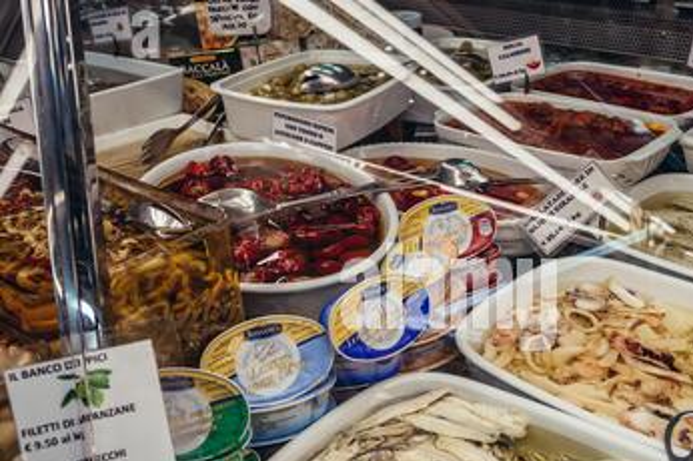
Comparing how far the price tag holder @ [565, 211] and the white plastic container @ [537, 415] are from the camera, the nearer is the white plastic container.
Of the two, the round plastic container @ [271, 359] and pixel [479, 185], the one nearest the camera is the round plastic container @ [271, 359].
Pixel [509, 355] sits 1.14m from the camera.
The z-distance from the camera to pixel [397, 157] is 1.40m.
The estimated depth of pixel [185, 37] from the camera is 1.51m.
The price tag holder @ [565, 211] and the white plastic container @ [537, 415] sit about 0.25m from each other.
